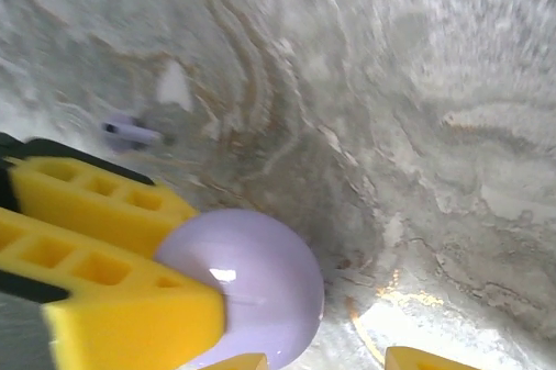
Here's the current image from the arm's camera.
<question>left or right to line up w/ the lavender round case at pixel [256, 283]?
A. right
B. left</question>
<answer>B</answer>
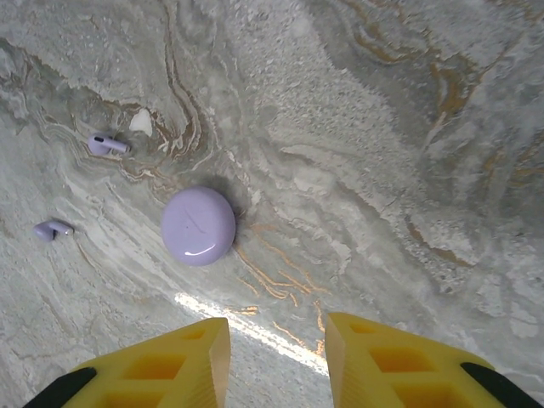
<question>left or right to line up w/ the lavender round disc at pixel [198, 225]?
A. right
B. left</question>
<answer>B</answer>
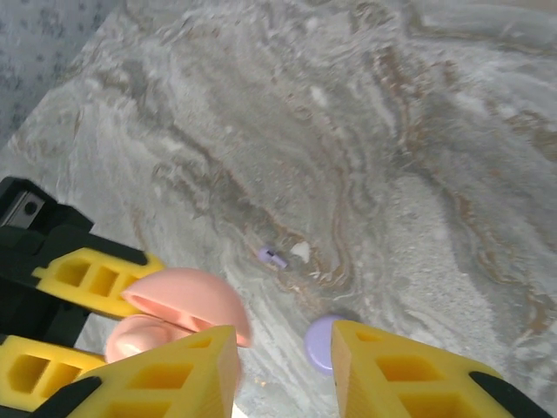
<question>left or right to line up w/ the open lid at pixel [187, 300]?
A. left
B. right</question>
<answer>A</answer>
